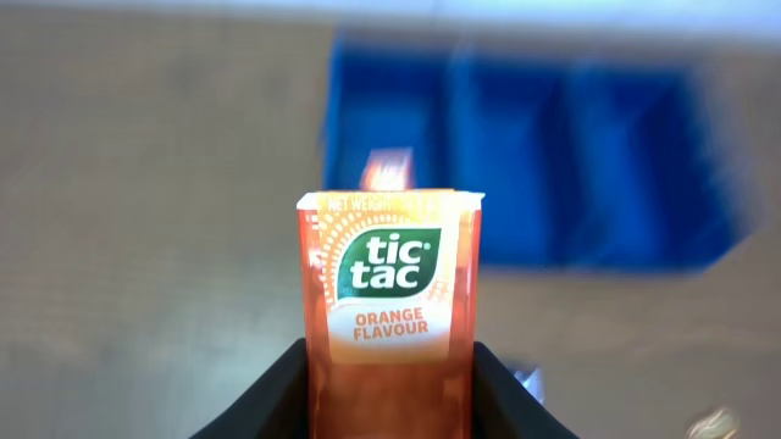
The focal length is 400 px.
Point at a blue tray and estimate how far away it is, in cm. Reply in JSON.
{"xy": [576, 142], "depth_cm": 30.7}
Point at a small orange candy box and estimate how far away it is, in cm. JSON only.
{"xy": [388, 242], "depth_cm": 8.0}
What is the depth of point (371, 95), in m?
0.36
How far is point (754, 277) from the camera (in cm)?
34.5
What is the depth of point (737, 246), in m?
0.35
